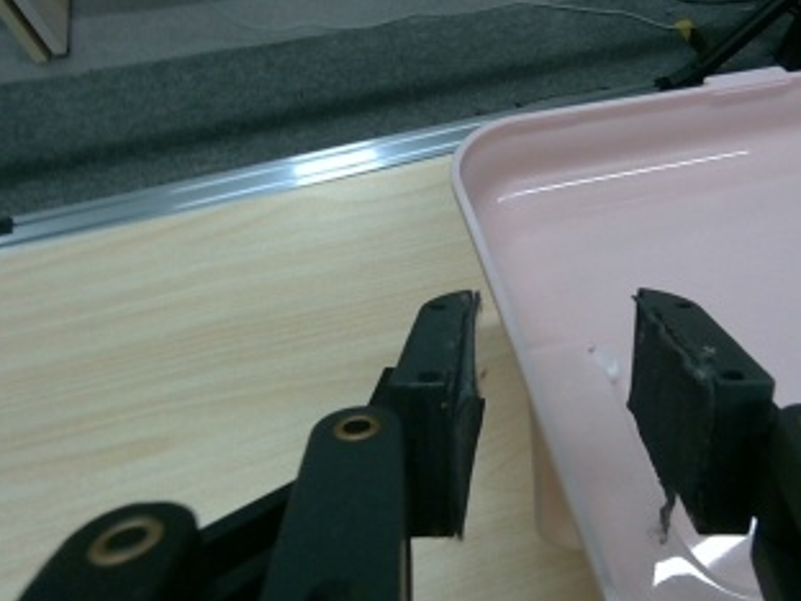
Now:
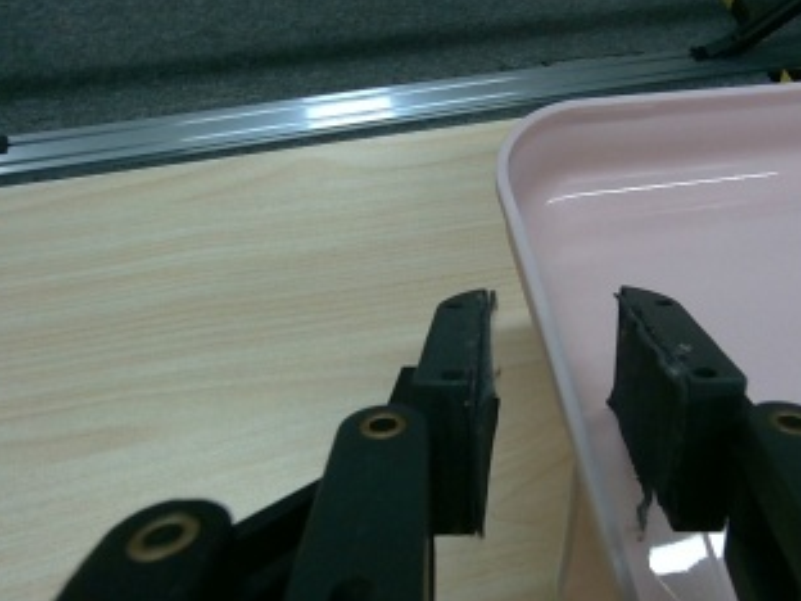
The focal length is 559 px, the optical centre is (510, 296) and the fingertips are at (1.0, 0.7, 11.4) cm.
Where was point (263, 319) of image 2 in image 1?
[270, 336]
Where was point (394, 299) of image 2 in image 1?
[387, 309]
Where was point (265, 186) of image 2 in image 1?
[264, 224]
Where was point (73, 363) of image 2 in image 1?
[107, 386]
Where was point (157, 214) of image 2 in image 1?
[173, 254]
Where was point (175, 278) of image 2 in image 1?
[191, 308]
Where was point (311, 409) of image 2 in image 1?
[317, 410]
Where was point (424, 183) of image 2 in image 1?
[406, 209]
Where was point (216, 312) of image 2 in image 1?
[229, 333]
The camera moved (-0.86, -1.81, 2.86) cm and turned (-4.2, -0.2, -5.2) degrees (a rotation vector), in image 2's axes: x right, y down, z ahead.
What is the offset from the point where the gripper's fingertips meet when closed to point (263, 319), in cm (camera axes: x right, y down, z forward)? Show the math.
Match in image 1: (270, 336)
Lens distortion: small
With the camera's turn undone = (270, 336) rotated by (4.2, 0.2, 5.2) degrees = (272, 273)
Disparity in y = 273 - 319 = -46 px
Pixels from centre = 273 - 296 = -23 px
Depth = (focal length · move down - pixels from centre · move ahead) / disparity = (559 · (-1.81) - (-23) · 2.86) / (-46) = (-1011.79 - (-65.78)) / (-46) = -946.01 / (-46) = 20.6 cm
Right of the camera = (x - centre x) · depth / focal length = (263 - 510) · 20.6 / 559 = -9.1 cm
Down from the camera = (y - centre y) · depth / focal length = (319 - 296) · 20.6 / 559 = 0.8 cm
From the fingertips = (right, down, depth) - fingertips = (-9.1, 0.8, 20.6) - (1.0, 0.7, 11.4) = (-10.1, 0.1, 9.2) cm
If I closed now, would that point be between the fingertips? no
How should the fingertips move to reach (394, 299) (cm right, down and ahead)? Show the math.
Match in image 1: (387, 309)
Lens distortion: small
With the camera's turn undone = (387, 309) rotated by (4.2, 0.2, 5.2) degrees = (390, 257)
Disparity in y = 257 - 299 = -42 px
Pixels from centre = 257 - 296 = -39 px
Depth = (focal length · move down - pixels from centre · move ahead) / disparity = (559 · (-1.81) - (-39) · 2.86) / (-42) = (-1011.79 - (-111.54)) / (-42) = -900.25 / (-42) = 21.4 cm
Right of the camera = (x - centre x) · depth / focal length = (394 - 510) · 21.4 / 559 = -4.4 cm
Down from the camera = (y - centre y) · depth / focal length = (299 - 296) · 21.4 / 559 = 0.1 cm
From the fingertips = (right, down, depth) - fingertips = (-4.4, 0.1, 21.4) - (1.0, 0.7, 11.4) = (-5.4, -0.6, 10.0) cm
If I closed now, would that point be between the fingertips? no
